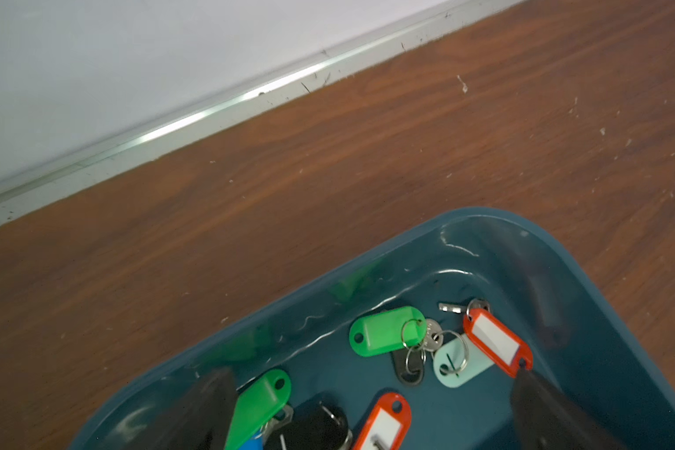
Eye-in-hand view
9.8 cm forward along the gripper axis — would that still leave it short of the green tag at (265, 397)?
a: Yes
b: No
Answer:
b
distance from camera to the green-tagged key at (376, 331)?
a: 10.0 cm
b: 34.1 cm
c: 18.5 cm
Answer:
c
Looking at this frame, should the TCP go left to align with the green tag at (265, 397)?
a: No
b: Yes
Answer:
b
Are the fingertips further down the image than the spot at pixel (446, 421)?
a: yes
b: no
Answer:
b
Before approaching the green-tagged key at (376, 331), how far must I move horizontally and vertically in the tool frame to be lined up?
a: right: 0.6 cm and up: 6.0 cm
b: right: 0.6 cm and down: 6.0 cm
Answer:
b
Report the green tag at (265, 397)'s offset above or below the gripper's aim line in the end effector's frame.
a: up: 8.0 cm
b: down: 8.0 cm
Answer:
b
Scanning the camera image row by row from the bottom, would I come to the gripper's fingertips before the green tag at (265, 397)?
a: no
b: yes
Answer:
a
